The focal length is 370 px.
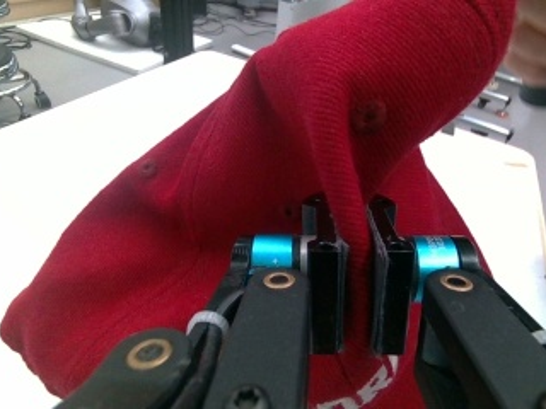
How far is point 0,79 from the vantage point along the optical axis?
1.027 m

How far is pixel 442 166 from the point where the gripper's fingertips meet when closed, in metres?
0.384

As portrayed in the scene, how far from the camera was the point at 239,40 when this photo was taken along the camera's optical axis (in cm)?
254.6

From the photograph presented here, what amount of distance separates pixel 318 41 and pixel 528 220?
15.81 inches

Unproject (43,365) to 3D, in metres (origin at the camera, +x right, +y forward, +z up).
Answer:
(-0.065, 0.111, -0.046)

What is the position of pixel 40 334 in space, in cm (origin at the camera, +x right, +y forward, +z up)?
(-6.6, 11.2, -3.7)

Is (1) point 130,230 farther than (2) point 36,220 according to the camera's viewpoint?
No

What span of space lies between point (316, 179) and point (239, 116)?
0.089ft

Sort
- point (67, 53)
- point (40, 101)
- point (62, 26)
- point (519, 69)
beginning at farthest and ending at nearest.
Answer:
point (62, 26) → point (67, 53) → point (40, 101) → point (519, 69)

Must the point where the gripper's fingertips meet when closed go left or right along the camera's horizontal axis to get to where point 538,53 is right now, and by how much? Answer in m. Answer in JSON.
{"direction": "right", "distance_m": 0.115}

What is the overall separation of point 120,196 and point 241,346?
0.084 metres

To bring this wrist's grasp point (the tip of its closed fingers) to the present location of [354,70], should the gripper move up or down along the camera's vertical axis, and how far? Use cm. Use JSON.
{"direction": "up", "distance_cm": 3.6}

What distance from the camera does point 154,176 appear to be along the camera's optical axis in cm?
12.3

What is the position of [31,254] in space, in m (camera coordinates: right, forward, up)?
(-0.172, 0.283, -0.036)

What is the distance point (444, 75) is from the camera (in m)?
0.075

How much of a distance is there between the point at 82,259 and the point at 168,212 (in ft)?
0.090

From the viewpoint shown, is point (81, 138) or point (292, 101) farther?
point (81, 138)

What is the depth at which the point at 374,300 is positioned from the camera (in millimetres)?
80

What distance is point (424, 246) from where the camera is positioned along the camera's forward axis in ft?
0.248

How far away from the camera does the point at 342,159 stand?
7.9cm

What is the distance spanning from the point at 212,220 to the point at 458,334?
7.9cm

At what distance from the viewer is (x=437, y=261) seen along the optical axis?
7.3cm

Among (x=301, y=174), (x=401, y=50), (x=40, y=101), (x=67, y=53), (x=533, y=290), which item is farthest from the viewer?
(x=67, y=53)

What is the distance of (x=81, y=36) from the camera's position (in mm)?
2203

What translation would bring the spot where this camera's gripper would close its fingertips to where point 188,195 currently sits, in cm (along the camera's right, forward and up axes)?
(-4.6, 0.3, 1.0)

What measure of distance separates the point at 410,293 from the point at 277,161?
0.164 ft

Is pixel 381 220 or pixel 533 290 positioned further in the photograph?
pixel 533 290
